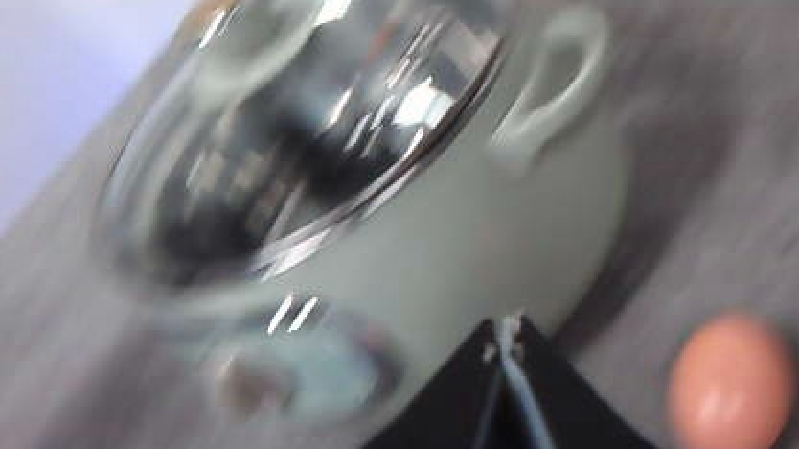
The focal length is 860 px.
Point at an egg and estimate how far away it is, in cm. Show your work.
Pixel: (734, 388)
Edge pixels: (665, 394), (798, 394)
Apparent size = 798 - 665 = 133 px
Actual size ≈ 4.8 cm
Depth = focal length · actual size / apparent size = 860 · 4.8 / 133 = 31.0 cm
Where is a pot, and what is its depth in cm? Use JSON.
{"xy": [455, 206], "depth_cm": 33.6}
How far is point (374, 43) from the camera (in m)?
0.486
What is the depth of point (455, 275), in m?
0.347
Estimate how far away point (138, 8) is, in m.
1.443
